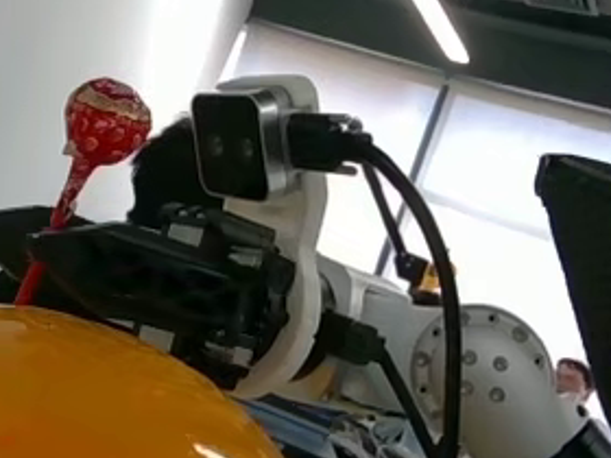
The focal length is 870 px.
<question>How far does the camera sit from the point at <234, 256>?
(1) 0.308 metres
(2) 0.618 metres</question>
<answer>1</answer>
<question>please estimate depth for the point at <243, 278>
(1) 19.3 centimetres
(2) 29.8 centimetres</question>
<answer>2</answer>
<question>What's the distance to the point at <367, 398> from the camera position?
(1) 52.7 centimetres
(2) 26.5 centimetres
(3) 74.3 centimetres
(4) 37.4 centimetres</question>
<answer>4</answer>
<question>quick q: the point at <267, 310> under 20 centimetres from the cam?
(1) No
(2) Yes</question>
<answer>1</answer>
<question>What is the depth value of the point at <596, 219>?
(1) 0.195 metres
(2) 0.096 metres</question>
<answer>2</answer>
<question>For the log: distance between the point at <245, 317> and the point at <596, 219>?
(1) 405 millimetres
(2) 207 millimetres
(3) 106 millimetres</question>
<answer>2</answer>
